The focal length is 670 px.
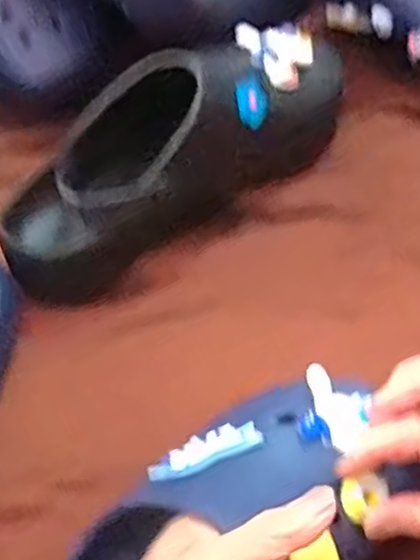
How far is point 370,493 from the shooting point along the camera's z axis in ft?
1.08

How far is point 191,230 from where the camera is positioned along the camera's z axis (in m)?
0.50

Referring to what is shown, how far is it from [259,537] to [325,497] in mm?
33

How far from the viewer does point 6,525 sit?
1.200 feet

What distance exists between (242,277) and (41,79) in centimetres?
21.9

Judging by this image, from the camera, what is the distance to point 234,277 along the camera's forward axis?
0.48m

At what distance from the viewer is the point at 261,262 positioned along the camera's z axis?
1.596 ft

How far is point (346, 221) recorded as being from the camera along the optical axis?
0.49m

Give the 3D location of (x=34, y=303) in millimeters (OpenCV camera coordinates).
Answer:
(-120, 17, 447)

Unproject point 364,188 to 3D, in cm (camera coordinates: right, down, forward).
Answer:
(10.4, -5.9, 50.1)

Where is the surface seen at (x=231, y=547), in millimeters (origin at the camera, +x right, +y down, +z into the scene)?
(9, 105, 255)

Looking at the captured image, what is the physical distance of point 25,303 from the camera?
44.4cm

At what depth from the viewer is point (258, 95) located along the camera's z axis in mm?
471

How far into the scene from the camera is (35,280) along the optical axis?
0.45 m
